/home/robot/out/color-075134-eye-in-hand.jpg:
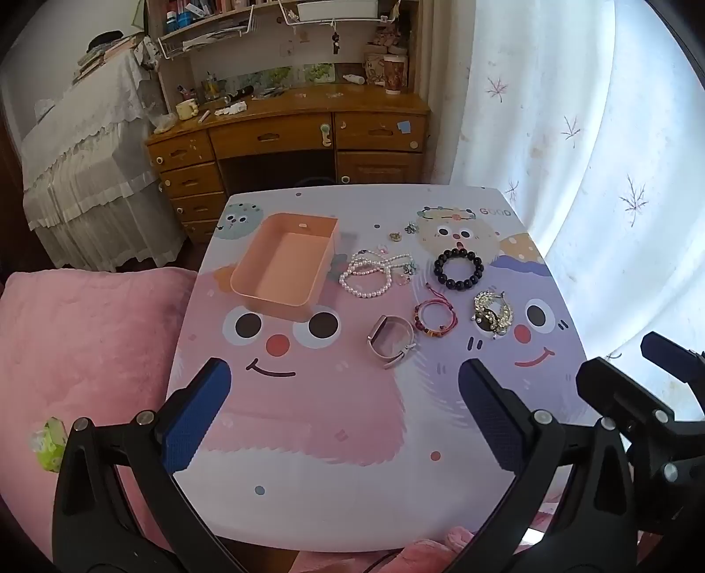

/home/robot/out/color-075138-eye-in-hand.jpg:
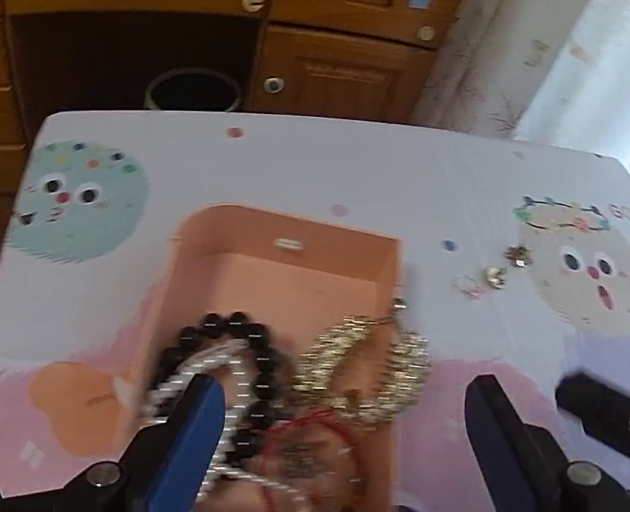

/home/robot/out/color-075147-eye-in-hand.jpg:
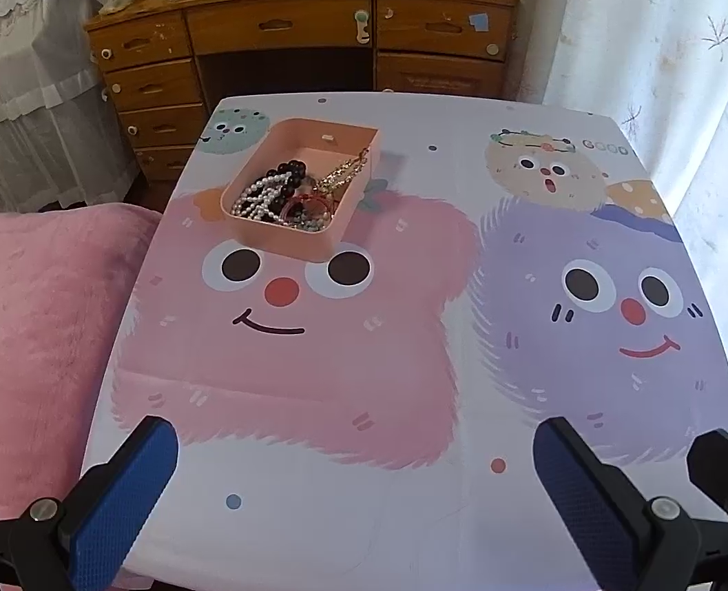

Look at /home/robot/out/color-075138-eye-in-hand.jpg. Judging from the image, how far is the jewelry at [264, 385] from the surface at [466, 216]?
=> about 24.7 cm
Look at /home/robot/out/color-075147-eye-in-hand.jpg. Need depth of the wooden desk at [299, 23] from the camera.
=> about 90.5 cm
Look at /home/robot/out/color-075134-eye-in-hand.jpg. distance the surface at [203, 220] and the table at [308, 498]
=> about 133.1 cm
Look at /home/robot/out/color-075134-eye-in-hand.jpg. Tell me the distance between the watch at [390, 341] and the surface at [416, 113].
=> about 84.1 cm
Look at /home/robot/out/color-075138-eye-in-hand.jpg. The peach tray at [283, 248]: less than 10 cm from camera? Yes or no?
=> no
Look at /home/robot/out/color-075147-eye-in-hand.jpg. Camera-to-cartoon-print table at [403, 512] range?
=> about 30.4 cm
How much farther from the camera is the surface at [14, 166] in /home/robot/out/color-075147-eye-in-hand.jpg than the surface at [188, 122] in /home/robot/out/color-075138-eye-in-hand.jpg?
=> 76.8 cm
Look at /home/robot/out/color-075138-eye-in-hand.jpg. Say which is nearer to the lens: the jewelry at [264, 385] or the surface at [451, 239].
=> the jewelry at [264, 385]
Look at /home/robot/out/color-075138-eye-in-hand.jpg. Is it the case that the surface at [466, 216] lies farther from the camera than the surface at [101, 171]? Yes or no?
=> yes
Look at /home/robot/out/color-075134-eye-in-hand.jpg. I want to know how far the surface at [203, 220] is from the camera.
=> about 123.8 cm
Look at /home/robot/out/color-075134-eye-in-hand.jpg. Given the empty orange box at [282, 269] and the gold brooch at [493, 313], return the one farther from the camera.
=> the empty orange box
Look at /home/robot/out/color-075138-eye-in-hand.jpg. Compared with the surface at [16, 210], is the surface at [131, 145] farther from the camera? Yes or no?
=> yes
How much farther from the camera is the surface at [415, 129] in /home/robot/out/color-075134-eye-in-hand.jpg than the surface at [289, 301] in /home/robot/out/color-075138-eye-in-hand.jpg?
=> 57.4 cm
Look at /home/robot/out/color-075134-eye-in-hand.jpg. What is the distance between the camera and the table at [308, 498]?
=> about 24.0 cm
